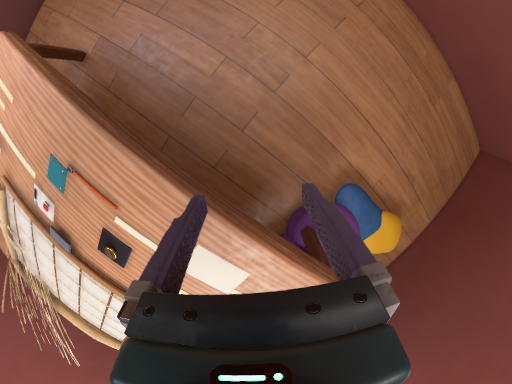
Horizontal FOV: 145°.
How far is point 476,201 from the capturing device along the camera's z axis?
1.01 meters

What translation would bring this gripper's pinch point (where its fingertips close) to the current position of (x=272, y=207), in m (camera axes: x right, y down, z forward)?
(0.108, 0.094, 1.123)

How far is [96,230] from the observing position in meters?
0.50

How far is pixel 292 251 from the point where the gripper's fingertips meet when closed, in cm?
48.7

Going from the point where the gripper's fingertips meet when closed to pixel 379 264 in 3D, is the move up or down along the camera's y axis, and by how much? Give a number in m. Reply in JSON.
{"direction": "down", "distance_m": 0.025}

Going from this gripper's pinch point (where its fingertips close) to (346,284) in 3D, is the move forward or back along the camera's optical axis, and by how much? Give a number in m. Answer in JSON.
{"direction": "back", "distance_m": 0.112}

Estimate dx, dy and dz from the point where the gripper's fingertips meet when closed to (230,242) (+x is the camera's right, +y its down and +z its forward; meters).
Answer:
(-0.065, 0.127, 0.347)

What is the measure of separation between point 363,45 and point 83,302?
2153mm

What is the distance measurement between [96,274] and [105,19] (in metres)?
1.53

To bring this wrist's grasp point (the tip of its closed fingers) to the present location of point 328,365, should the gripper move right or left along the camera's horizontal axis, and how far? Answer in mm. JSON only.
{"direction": "right", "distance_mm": 19}

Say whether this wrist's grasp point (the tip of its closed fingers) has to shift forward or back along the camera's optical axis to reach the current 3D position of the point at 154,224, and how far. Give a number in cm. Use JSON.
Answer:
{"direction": "forward", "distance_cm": 32.3}

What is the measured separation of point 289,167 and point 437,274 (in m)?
1.53

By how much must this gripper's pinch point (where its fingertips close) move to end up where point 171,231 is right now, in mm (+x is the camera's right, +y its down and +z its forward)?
(-50, 19, -53)

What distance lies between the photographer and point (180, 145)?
1116 mm

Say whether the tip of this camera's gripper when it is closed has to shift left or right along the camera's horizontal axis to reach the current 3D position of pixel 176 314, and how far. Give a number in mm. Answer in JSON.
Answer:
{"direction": "left", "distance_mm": 23}

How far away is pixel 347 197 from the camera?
1115mm

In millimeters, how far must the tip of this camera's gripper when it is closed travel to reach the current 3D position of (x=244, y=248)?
386

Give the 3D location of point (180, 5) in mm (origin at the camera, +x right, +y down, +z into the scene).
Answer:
(-439, -1085, 760)

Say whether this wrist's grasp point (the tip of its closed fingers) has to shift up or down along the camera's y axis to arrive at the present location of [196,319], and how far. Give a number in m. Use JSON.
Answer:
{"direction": "down", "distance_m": 0.033}

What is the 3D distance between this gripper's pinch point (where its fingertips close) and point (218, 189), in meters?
1.09
